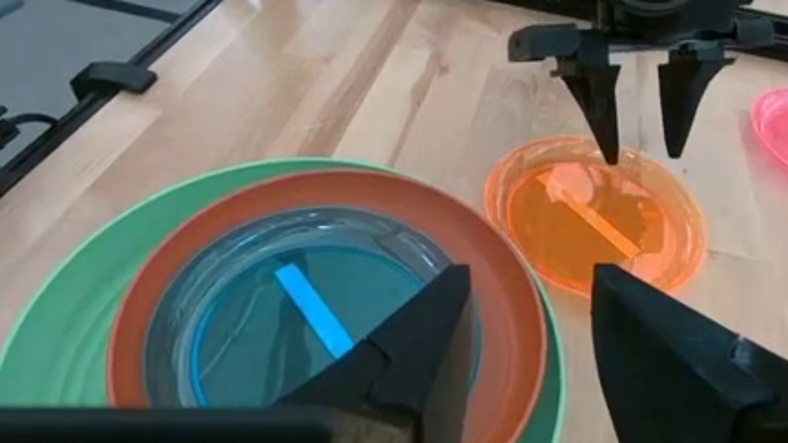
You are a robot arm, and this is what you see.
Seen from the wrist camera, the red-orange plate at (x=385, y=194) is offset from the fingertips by 61 millimetres left.
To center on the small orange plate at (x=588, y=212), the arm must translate right.
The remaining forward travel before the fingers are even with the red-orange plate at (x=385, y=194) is 224 millimetres.
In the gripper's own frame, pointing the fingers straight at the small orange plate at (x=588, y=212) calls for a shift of 73 millimetres right and 113 millimetres down.
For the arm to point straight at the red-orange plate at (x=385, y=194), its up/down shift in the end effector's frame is 70 millimetres down.
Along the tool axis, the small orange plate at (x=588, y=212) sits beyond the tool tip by 300 millimetres.
